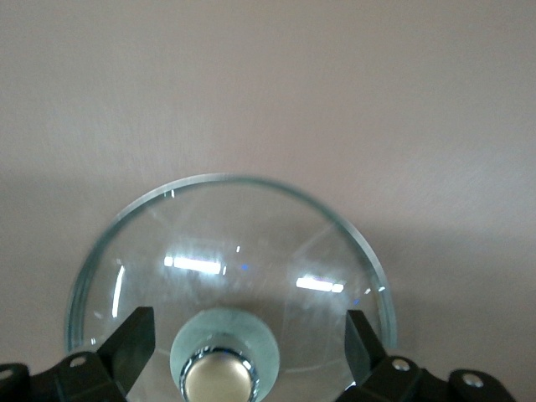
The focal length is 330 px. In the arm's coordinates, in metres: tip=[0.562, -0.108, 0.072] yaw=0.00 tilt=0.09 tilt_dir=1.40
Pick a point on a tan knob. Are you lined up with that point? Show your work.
Tan knob: at (219, 379)
Spot straight below the gripper: (255, 287)
Offset right in the image ~ -0.017 m
Offset up in the image ~ -0.033 m
Image right, in the arm's axes = (cos(yaw), sin(yaw)) = (cos(0.00), sin(0.00)) = (1.000, 0.000)
Image up, in the arm's axes = (-sin(yaw), cos(yaw)) = (0.000, 1.000)
Move = offset right * image right + offset up * image up = -0.017 * (1.000, 0.000) + (-0.033) * (0.000, 1.000) = (-0.017, -0.033) m
Goal = tip + move = (0.562, -0.108) + (-0.017, -0.033) = (0.545, -0.141) m
Distance to move = sqrt((-0.017)**2 + (-0.033)**2) = 0.037 m
Lined up (within 0.02 m)? 0.037 >= 0.02, so no
